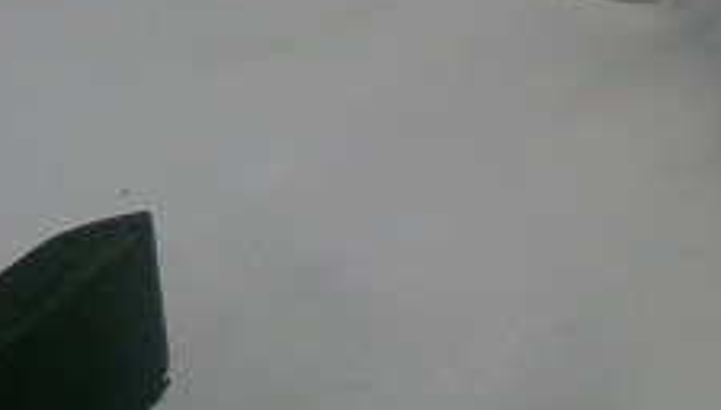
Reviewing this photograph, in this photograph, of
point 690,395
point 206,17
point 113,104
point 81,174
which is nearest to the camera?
point 690,395

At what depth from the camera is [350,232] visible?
21.5 cm

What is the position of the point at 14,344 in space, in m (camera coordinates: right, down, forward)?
(-0.031, 0.013, 0.067)

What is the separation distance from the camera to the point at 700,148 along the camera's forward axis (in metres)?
0.281

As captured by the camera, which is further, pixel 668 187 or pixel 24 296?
pixel 668 187

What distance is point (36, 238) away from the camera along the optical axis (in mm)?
196

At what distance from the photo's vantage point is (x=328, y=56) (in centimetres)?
28.4

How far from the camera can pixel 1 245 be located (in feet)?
0.634

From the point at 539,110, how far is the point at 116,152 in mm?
161

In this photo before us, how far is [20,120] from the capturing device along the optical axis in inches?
9.01

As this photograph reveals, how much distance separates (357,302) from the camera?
196 mm

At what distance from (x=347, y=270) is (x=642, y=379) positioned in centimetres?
9.0

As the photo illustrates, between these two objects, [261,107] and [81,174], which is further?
[261,107]

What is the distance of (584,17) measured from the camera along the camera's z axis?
35.1 cm

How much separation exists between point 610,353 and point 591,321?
0.45 inches

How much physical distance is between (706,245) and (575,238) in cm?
5.2

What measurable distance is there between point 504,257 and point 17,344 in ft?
0.553

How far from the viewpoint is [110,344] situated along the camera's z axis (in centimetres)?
8.1

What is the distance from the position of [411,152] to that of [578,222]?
64 millimetres

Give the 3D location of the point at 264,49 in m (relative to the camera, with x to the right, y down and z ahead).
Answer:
(-0.037, -0.062, 0.280)

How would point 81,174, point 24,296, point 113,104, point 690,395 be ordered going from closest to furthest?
point 24,296 < point 690,395 < point 81,174 < point 113,104

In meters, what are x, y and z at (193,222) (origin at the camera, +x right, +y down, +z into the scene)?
(-0.048, 0.005, 0.209)
